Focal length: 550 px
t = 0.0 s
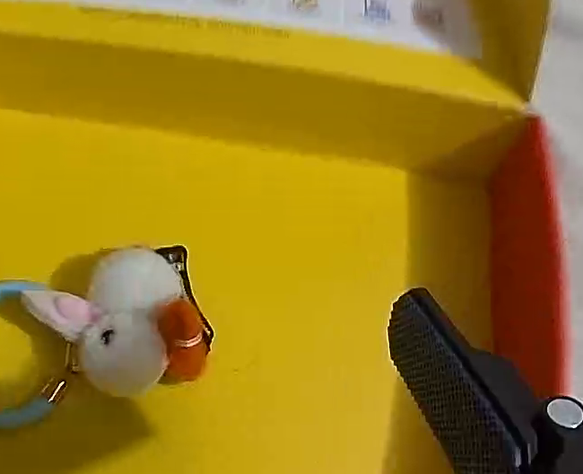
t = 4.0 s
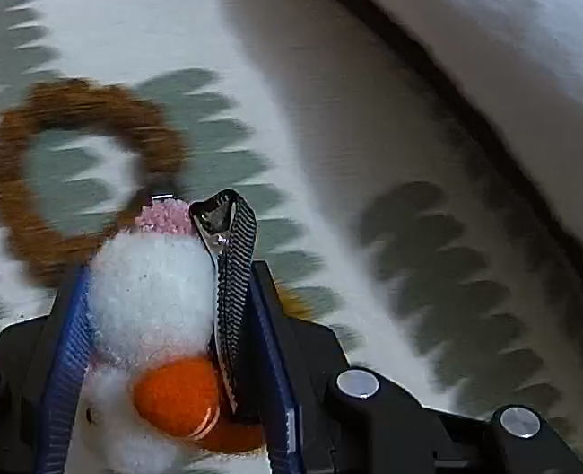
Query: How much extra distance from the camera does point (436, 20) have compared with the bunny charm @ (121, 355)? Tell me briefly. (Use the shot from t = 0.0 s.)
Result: Depth difference is 0.077m.
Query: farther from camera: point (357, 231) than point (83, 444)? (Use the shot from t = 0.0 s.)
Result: yes
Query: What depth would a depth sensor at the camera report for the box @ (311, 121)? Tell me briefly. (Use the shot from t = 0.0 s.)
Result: Estimated at 0.244m.
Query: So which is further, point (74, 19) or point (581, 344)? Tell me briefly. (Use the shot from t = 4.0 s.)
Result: Point (74, 19), I'd say.
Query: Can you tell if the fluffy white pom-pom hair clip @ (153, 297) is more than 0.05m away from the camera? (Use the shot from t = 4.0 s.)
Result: yes
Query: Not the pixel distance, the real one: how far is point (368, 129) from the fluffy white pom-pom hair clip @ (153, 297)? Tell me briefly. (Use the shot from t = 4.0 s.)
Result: Looks like 0.164m.
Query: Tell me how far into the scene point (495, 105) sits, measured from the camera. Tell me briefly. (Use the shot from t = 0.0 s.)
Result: Roughly 0.222m from the viewpoint.
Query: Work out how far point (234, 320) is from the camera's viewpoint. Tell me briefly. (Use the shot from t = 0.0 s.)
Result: Depth: 0.220m.
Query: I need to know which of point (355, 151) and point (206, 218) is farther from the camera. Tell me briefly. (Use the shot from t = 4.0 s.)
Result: Point (355, 151), by depth.
